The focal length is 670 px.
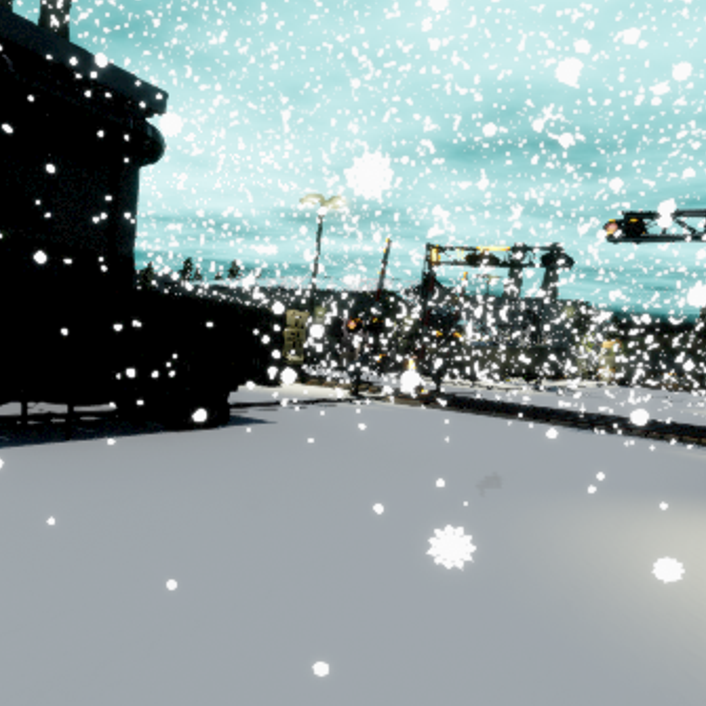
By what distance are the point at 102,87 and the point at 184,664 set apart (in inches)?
870

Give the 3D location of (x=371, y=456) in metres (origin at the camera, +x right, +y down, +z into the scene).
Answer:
(0.45, 2.73, 17.49)

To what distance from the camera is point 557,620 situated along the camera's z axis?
7.44 metres

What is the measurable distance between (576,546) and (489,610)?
3.87 meters

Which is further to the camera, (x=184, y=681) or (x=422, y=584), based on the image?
(x=422, y=584)

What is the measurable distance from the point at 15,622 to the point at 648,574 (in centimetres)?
839

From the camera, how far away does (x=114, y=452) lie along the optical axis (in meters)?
13.9

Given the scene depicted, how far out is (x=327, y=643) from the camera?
19.4 feet

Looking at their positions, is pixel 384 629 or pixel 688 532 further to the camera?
pixel 688 532

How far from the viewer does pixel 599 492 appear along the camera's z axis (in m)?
16.1

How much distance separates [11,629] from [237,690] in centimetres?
213

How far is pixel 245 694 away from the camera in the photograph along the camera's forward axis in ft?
15.6

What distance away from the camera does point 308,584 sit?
7.41 m

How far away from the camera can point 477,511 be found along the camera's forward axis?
1251 cm

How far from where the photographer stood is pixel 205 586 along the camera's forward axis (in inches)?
270

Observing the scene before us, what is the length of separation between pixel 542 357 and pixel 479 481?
196 feet

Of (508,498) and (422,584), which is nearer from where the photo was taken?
(422,584)

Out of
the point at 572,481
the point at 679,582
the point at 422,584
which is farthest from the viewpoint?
the point at 572,481

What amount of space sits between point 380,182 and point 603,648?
19.0ft

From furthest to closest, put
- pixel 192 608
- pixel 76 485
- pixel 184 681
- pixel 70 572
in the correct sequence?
pixel 76 485
pixel 70 572
pixel 192 608
pixel 184 681

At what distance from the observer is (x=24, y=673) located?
14.8ft

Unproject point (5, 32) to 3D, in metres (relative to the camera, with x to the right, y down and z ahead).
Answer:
(-9.72, -8.75, 19.32)

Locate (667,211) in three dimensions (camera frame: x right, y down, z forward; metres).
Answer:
(2.97, -1.26, 7.60)
